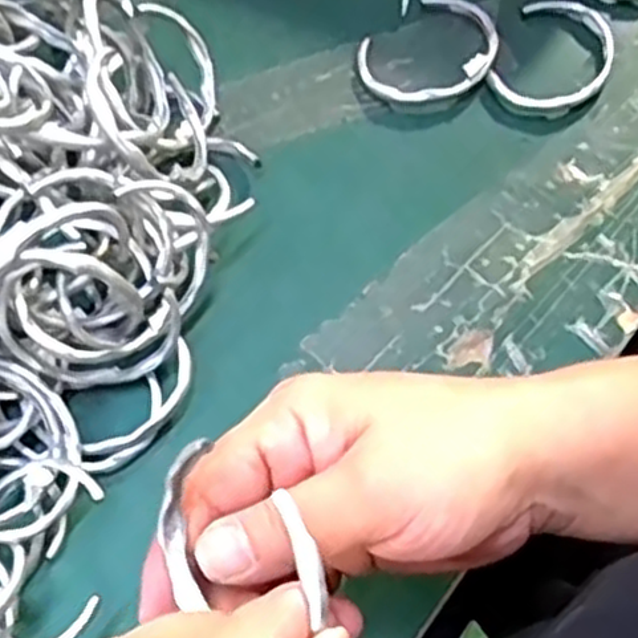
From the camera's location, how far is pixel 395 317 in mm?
374

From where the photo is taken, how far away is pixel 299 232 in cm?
39.2

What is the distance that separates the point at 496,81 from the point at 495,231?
0.248 ft

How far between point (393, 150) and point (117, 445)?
180 millimetres

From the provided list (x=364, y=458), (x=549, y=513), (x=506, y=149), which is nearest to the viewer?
(x=364, y=458)

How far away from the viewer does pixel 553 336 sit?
36.9 centimetres

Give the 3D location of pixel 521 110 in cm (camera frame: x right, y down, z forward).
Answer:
(9.2, -9.4, 41.6)

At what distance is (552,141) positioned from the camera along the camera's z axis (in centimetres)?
40.9

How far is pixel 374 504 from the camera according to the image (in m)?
0.234

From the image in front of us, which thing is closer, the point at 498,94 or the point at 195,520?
the point at 195,520

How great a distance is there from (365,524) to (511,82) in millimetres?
259

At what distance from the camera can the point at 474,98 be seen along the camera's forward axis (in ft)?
1.381

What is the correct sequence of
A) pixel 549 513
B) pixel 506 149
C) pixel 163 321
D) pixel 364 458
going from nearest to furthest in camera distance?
pixel 364 458 → pixel 549 513 → pixel 163 321 → pixel 506 149

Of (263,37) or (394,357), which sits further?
(263,37)

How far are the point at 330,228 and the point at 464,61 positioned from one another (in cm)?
10.3

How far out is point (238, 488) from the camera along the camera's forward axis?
9.84 inches

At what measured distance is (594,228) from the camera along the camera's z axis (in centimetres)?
39.1

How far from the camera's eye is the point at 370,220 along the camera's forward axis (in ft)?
1.296

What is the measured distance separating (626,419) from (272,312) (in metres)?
0.160

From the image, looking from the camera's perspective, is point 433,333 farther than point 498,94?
No

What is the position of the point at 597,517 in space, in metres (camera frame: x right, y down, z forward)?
(0.086, 0.061, 0.272)

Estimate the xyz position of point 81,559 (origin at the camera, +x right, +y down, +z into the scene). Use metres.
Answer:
(-0.089, 0.090, 0.332)

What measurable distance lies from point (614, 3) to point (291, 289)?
21.4 cm
